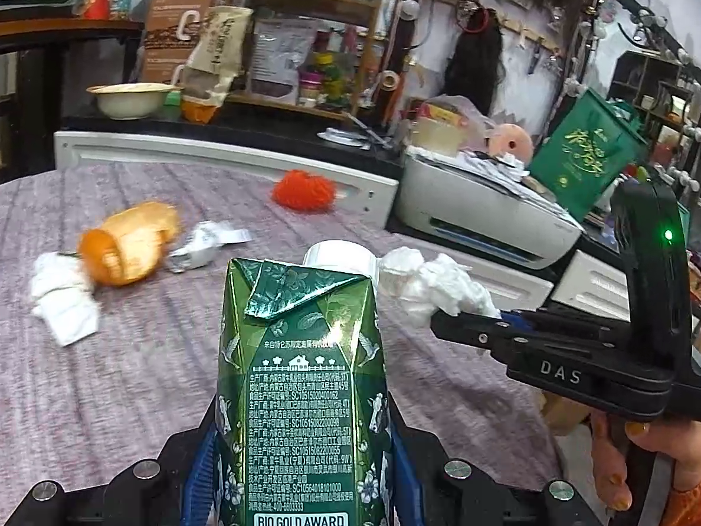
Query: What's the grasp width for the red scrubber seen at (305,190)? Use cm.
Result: 5.2
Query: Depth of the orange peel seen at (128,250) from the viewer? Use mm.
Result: 264
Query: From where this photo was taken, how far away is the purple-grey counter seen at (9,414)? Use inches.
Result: 6.4
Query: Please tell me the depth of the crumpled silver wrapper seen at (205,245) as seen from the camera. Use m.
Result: 0.300
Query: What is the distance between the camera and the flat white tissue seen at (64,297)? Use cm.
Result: 22.6
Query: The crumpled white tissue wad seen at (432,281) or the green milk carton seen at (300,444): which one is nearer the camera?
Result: green milk carton
